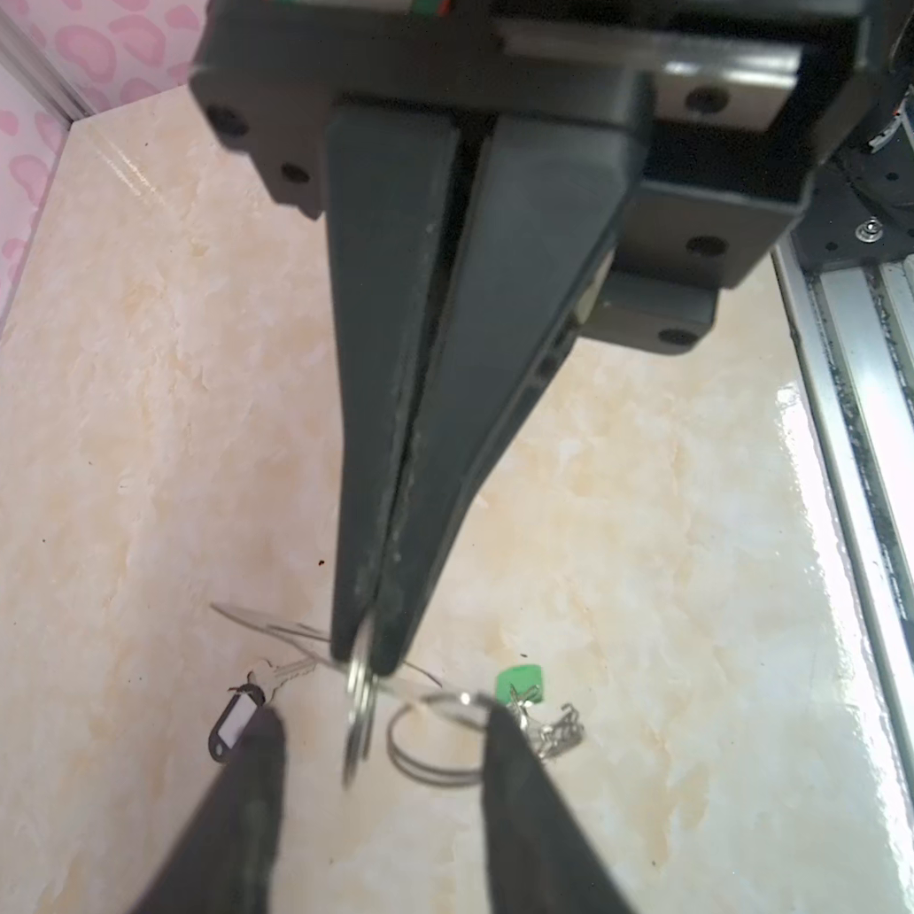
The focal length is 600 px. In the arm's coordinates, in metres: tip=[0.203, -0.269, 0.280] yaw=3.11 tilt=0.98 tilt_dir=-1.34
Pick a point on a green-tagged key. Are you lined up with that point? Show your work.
Green-tagged key: pixel (520, 679)
Going straight down, the gripper lands at: (550, 727)
Error right in the image: about -0.014 m
Error up in the image: about 0.023 m
Image right, in the arm's axes = (cos(yaw), sin(yaw)) = (cos(3.11), sin(3.11)) = (-1.000, 0.032)
Image up, in the arm's axes = (-sin(yaw), cos(yaw)) = (-0.032, -1.000)
Move = error right * image right + error up * image up = -0.014 * (-1.000, 0.032) + 0.023 * (-0.032, -1.000) = (0.013, -0.023) m
New position = tip + move = (0.203, -0.269) + (0.013, -0.023) = (0.216, -0.292) m
Length of the move = sqrt(0.013^2 + (-0.023)^2) = 0.026 m
Lined up (within 0.02 m)? 0.026 >= 0.02, so no
